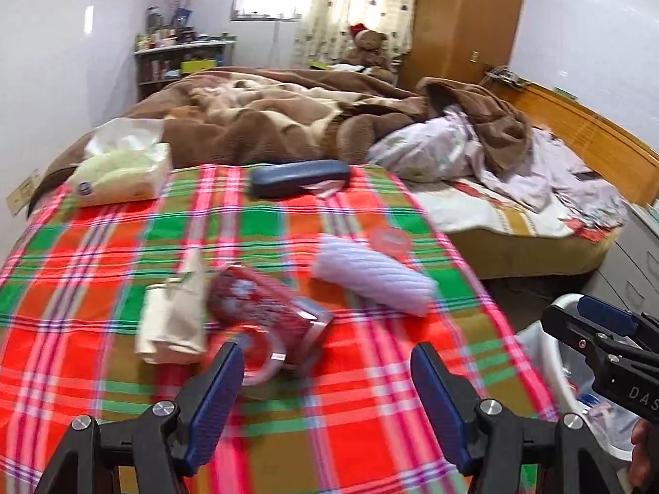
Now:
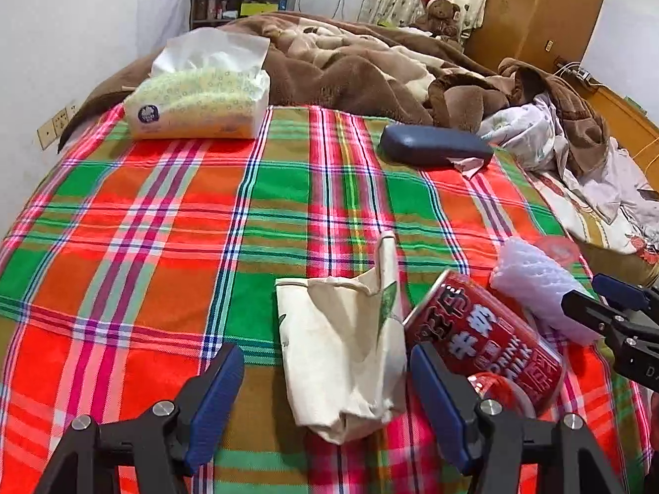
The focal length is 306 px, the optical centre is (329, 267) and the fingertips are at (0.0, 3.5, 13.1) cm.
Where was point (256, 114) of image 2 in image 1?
[155, 180]
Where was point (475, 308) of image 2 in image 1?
[237, 282]
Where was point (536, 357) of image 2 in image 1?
[288, 310]
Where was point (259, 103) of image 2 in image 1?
[156, 172]
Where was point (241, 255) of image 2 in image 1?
[135, 275]
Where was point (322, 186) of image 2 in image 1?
[193, 225]
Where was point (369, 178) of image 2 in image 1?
[229, 215]
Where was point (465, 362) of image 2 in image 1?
[235, 316]
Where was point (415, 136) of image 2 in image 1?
[272, 175]
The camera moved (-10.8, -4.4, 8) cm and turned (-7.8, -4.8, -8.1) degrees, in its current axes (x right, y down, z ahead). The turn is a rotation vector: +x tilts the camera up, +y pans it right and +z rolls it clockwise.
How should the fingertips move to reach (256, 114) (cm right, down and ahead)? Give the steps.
Match in image 1: (155, 180)
Lens distortion: too large to triangulate
Depth ≈ 25.1 cm
Right of the camera ≈ -6.7 cm
Down from the camera ≈ -14.0 cm
Offset = (right, down, depth) - fingertips = (-6.7, -14.0, 25.1) - (0.0, 3.5, 13.1) = (-6.7, -17.5, 12.0) cm
Between the fingers? no
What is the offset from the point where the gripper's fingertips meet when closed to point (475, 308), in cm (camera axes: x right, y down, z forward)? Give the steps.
Match in image 1: (237, 282)
Lens distortion: too large to triangulate
Depth ≈ 12.5 cm
Right of the camera ≈ 6.5 cm
Down from the camera ≈ 1.9 cm
Offset = (right, down, depth) - fingertips = (6.5, 1.9, 12.5) - (0.0, 3.5, 13.1) = (6.5, -1.6, -0.6) cm
Between the fingers? no
